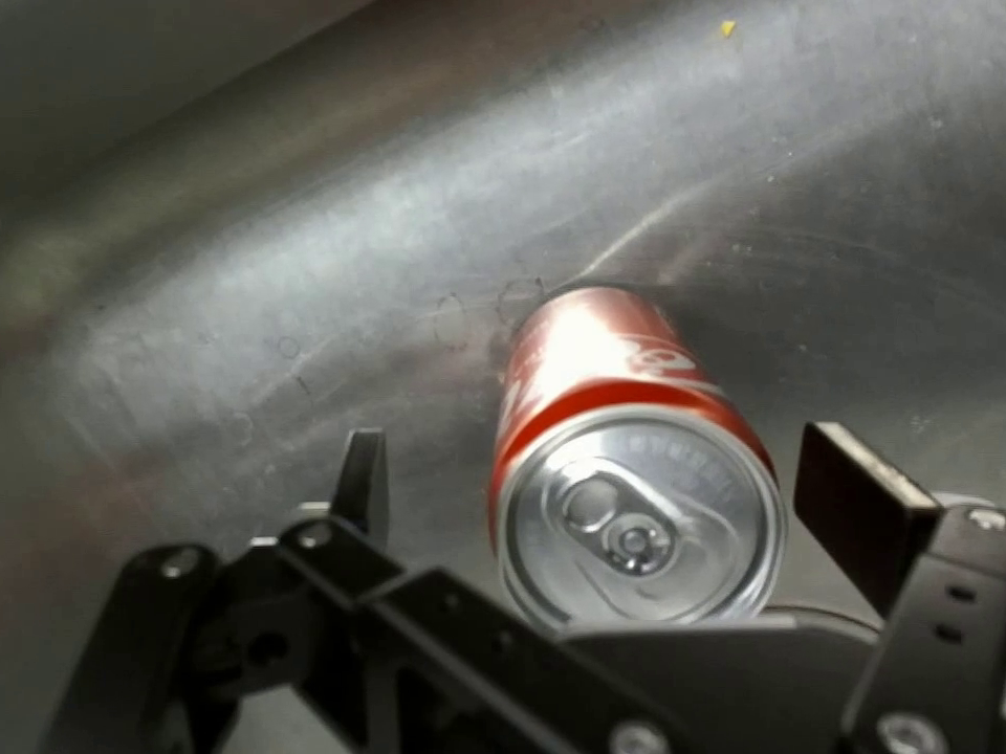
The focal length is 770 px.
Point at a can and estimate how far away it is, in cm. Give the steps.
Position in the image: (634, 495)
Opposite edges: (495, 463), (762, 446)
Span in pixels = sqrt((762 - 495)^2 + (463 - 446)^2) = 268 px
Physical span: about 5.0 cm
Depth = focal length * physical span / span in pixels = 770 * 5.0 / 268 = 14.4 cm
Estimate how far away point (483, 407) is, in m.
0.247
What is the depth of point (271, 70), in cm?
21.8
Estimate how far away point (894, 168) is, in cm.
21.4
